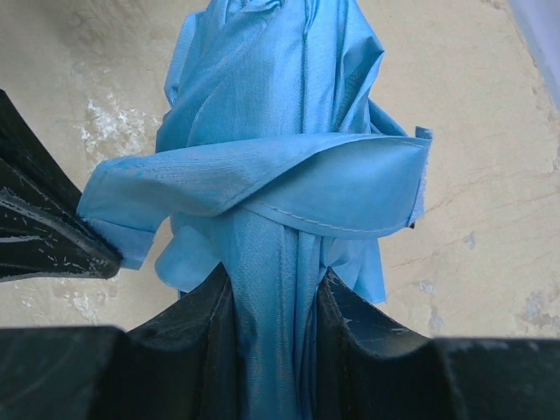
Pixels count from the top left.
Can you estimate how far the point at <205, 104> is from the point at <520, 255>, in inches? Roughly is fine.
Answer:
17in.
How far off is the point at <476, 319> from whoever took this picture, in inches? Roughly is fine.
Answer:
15in.
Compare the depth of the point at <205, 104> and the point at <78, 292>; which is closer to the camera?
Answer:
The point at <205, 104>.
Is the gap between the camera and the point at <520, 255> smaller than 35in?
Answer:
Yep.
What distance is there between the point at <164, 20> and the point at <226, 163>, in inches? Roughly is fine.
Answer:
11in.
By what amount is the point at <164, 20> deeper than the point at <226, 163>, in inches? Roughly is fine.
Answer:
9in.
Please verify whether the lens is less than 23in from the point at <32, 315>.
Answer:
Yep.
